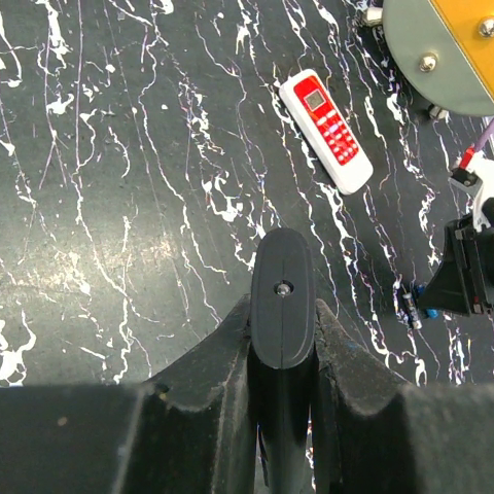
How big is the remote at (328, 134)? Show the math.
Real size ≈ 13.3 cm
Edges: (293, 77), (360, 187)
Size in the image = sqrt((360 - 293)^2 + (187 - 77)^2) = 129 px
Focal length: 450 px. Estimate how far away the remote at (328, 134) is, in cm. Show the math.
Distance from the camera = focal length * real size / size in the image = 450 * 13.3 / 129 = 46.4 cm
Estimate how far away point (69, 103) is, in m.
0.321
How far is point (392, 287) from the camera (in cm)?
50.7
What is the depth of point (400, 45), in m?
0.544
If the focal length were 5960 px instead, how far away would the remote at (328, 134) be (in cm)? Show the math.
Distance from the camera = focal length * real size / size in the image = 5960 * 13.3 / 129 = 614.5 cm
